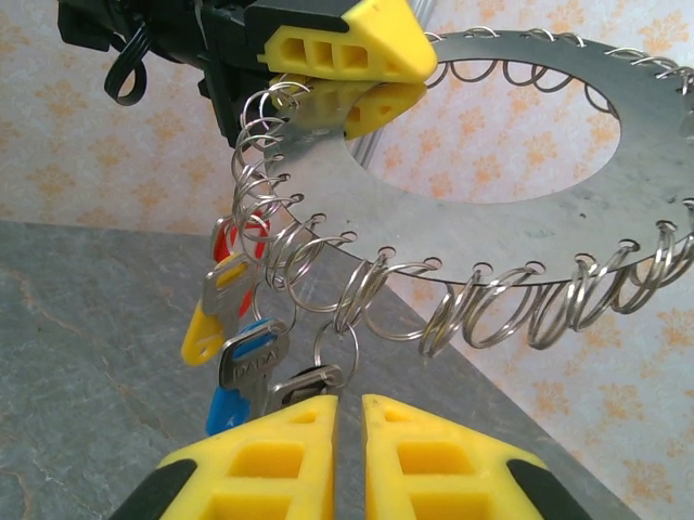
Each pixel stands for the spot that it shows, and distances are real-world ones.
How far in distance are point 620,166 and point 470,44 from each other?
96 mm

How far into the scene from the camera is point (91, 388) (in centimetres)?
38.7

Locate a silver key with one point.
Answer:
(309, 380)

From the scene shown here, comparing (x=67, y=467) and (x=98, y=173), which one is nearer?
(x=67, y=467)

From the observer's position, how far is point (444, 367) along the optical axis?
655 millimetres

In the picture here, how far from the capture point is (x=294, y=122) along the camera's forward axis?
152 mm

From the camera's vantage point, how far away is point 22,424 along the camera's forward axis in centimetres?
33.5

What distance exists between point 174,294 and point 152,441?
23.5cm

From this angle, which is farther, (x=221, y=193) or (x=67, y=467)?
(x=221, y=193)

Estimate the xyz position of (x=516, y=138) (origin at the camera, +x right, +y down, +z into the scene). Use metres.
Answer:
(0.269, -0.193, 0.688)

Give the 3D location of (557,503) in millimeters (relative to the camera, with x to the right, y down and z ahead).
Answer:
(27, 32, 54)

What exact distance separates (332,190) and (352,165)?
1.3cm

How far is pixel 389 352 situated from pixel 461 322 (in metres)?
0.552

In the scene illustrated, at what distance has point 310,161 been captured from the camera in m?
0.134

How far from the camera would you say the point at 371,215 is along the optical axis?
0.113 meters

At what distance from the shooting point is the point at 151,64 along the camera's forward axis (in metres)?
0.627

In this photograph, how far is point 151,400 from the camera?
401 mm

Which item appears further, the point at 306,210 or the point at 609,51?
the point at 609,51
